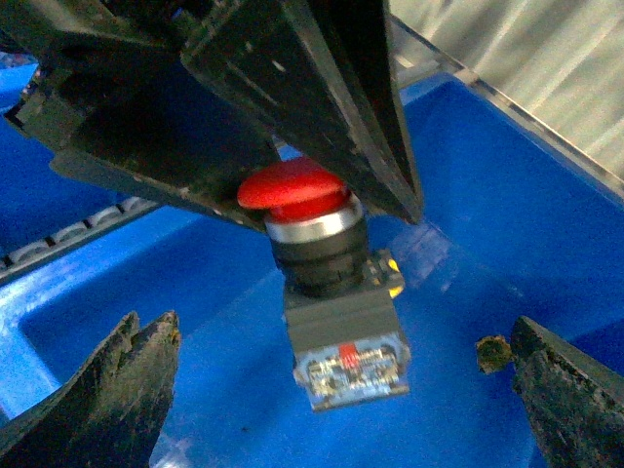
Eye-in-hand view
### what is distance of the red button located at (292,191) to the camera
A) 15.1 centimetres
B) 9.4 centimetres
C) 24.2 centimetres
B) 9.4 centimetres

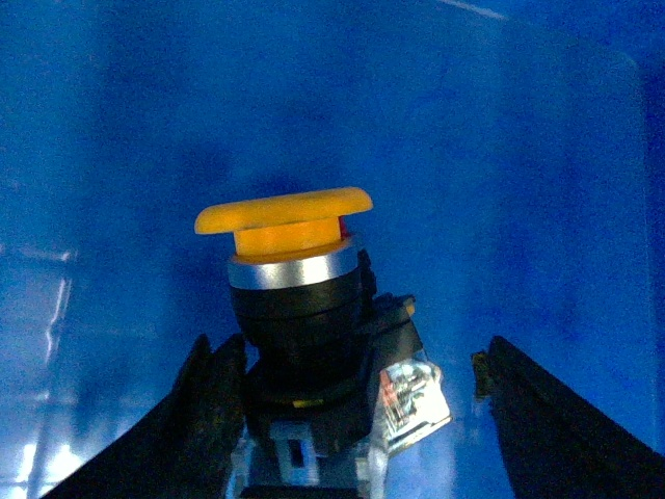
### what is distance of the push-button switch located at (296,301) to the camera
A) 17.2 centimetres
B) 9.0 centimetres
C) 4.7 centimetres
B) 9.0 centimetres

